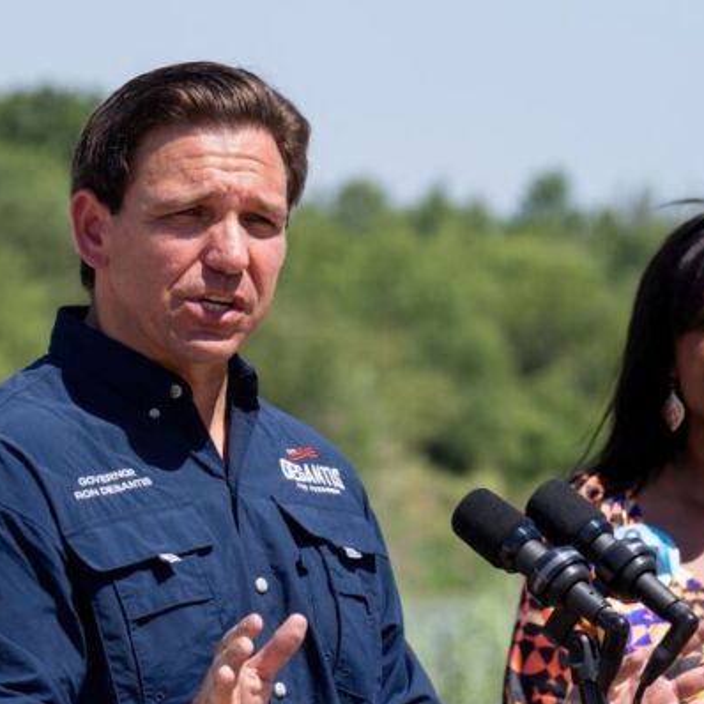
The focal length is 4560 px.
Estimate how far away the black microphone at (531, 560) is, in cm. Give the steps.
Opposite edges: (460, 499), (604, 610)
Actual size across the view ≈ 25.2 cm
Size in pixels = sqrt((604 - 460)^2 + (610 - 499)^2) = 182 px
Distance = focal length * actual size / size in pixels = 4560 * 25.2 / 182 = 631.4 cm
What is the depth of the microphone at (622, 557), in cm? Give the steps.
Opposite edges: (537, 487), (694, 629)
Actual size across the view ≈ 29.4 cm
Size in pixels = sqrt((694 - 537)^2 + (629 - 487)^2) = 212 px
Distance = focal length * actual size / size in pixels = 4560 * 29.4 / 212 = 632.4 cm
